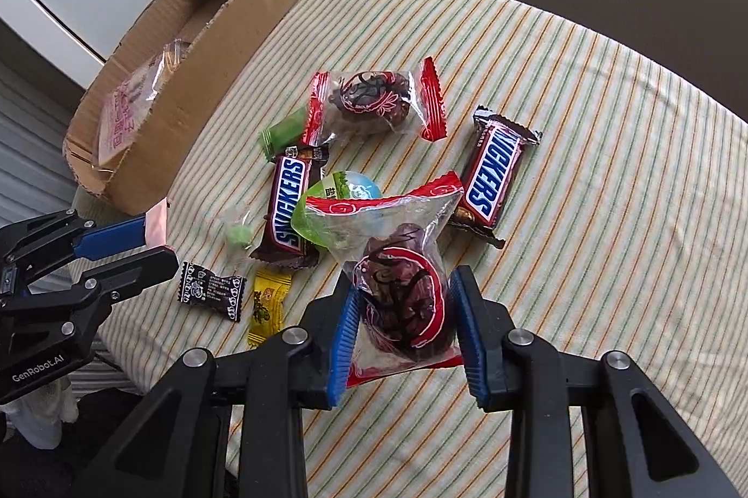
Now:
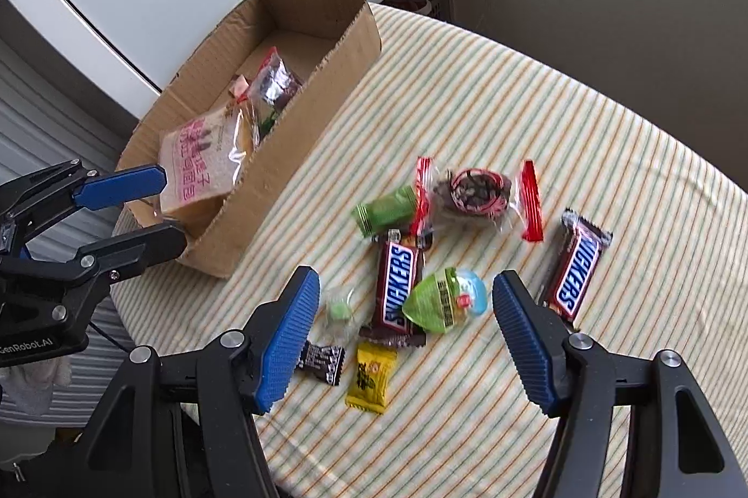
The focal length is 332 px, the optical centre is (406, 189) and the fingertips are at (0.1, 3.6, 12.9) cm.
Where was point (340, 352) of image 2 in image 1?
[240, 283]
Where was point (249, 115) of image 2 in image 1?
[171, 64]
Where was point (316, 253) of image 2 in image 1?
[224, 183]
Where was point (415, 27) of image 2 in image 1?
out of view
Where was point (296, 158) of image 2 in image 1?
[211, 97]
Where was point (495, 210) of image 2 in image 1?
[385, 105]
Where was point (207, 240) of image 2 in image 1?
[121, 174]
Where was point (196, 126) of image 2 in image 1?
[127, 81]
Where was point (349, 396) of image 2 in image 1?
[251, 333]
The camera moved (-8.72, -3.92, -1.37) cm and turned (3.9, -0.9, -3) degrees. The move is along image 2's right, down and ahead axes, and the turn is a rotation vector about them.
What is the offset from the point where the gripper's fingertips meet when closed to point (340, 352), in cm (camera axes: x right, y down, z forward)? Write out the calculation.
In image 1: (240, 283)
Lens distortion: too large to triangulate
Depth by eye ≈ 18.6 cm
Right of the camera ≈ -4.1 cm
Down from the camera ≈ 10.2 cm
Offset = (right, down, depth) - fingertips = (-4.1, 10.2, 18.6) - (0.1, 3.6, 12.9) = (-4.2, 6.6, 5.7) cm
Would closing now pinch that exact spot? no
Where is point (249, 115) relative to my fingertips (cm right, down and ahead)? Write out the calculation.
In image 1: (171, 64)
Lens distortion: too large to triangulate
Depth by eye ≈ 22.4 cm
Right of the camera ≈ -11.7 cm
Down from the camera ≈ -5.5 cm
Offset = (right, down, depth) - fingertips = (-11.7, -5.5, 22.4) - (0.1, 3.6, 12.9) = (-11.8, -9.1, 9.5) cm
Would closing now pinch that exact spot? no
